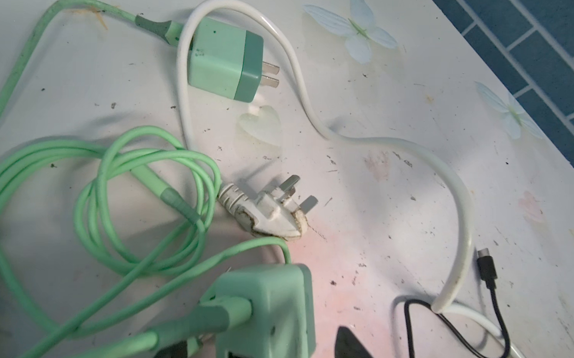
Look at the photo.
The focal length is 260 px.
**Question:** Along the viewing direction, how far away is the spot at x=466, y=161? Tell me briefly.
**Answer:** Roughly 283 millimeters.

**Question:** Relative to the camera, is the spot at x=2, y=296 nearer than the spot at x=406, y=2? True or false?
**Answer:** true

**Question:** Out of the spot at x=173, y=217 and the spot at x=183, y=107, which is closer in? Tell me briefly.
**Answer:** The spot at x=173, y=217 is closest.

**Question:** what is distance of the spot at x=120, y=209 to the camera
Tell me briefly.
**Answer:** That's 126 millimeters.

**Question:** How far does the camera sit from the spot at x=527, y=262? Tell me briefly.
**Answer:** It's about 257 millimeters away.

**Question:** The spot at x=173, y=217 from the spot at x=120, y=209, distance? Tell me briefly.
**Answer:** Around 27 millimeters.

